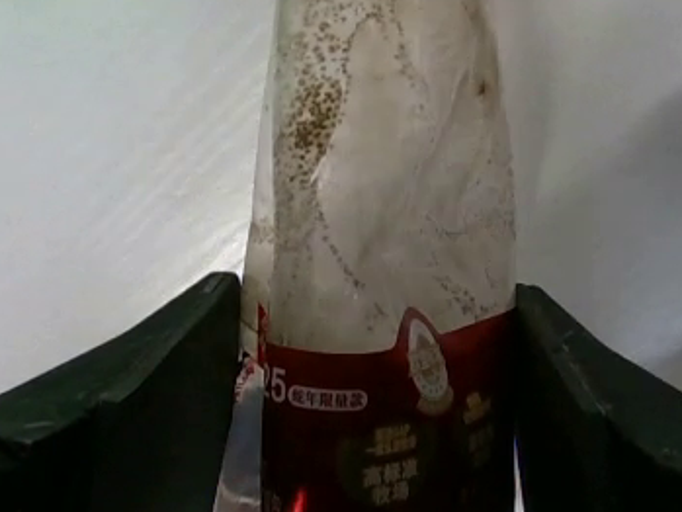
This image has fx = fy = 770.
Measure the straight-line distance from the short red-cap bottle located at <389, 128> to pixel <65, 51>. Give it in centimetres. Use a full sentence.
Taking depth into account, the short red-cap bottle located at <389, 128> and pixel <65, 51> are 11.1 cm apart.
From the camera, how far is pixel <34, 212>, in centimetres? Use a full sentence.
Relative to the camera, pixel <34, 212> sits at a depth of 19.9 cm.
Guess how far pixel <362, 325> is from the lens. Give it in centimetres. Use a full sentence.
In camera coordinates, pixel <362, 325> has a depth of 11.2 cm.
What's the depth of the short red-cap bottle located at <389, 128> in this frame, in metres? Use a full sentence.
The camera sees the short red-cap bottle located at <389, 128> at a depth of 0.112 m.
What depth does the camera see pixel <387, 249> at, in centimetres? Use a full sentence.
From the viewpoint of this photo, pixel <387, 249> is 11.2 cm away.
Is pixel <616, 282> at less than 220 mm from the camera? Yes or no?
Yes
